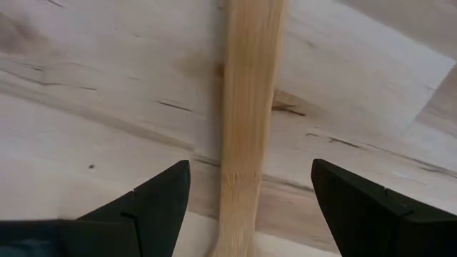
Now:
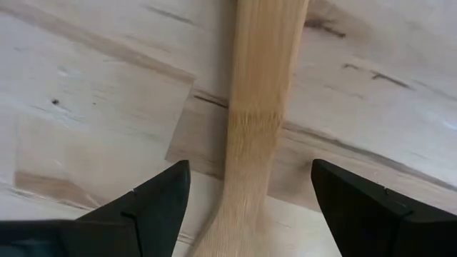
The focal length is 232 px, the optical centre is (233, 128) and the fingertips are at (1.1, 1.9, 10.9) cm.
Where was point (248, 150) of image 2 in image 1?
[236, 199]
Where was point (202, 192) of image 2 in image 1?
[204, 230]
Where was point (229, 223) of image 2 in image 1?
[226, 253]
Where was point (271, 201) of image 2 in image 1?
[259, 235]
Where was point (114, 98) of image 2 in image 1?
[135, 163]
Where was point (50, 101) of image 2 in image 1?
[88, 166]
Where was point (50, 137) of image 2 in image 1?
[86, 191]
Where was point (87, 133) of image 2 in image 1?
[114, 187]
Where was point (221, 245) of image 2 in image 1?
out of view
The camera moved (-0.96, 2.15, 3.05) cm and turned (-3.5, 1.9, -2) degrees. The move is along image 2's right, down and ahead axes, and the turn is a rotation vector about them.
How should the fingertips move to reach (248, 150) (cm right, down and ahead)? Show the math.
Same point in image 1: (236, 199)
Lens distortion: small
Corrected for the turn = (236, 199) rotated by (3.5, -1.9, 2) degrees = (226, 184)
Shift in y = 184 - 150 = 34 px
Pixels from centre = 184 - 128 = 56 px
Depth = (focal length * move down - pixels from centre * move ahead) / shift = (232 * 2.15 - 56 * 3.05) / 34 = (498.8 - 170.8) / 34 = 328 / 34 = 9.6 cm
Right of the camera = (x - centre x) * depth / focal length = (248 - 233) * 9.6 / 232 = 0.6 cm
Down from the camera = (y - centre y) * depth / focal length = (150 - 128) * 9.6 / 232 = 0.9 cm
From the fingertips = (right, down, depth) - fingertips = (0.6, 0.9, 9.6) - (1.1, 1.9, 10.9) = (-0.5, -1.0, -1.3) cm
Is that point where the fingertips would close? maybe
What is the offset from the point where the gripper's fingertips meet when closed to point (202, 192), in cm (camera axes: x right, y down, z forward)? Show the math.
Same point in image 1: (204, 230)
Lens distortion: small
Corrected for the turn = (204, 230) rotated by (3.5, -1.9, 2) degrees = (194, 213)
Shift in y = 213 - 192 = 21 px
Pixels from centre = 213 - 128 = 85 px
Depth = (focal length * move down - pixels from centre * move ahead) / shift = (232 * 2.15 - 85 * 3.05) / 21 = (498.8 - 259.25) / 21 = 239.55 / 21 = 11.4 cm
Right of the camera = (x - centre x) * depth / focal length = (202 - 233) * 11.4 / 232 = -1.5 cm
Down from the camera = (y - centre y) * depth / focal length = (192 - 128) * 11.4 / 232 = 3.1 cm
From the fingertips = (right, down, depth) - fingertips = (-1.5, 3.1, 11.4) - (1.1, 1.9, 10.9) = (-2.6, 1.2, 0.5) cm
Is that point where the fingertips would close? maybe
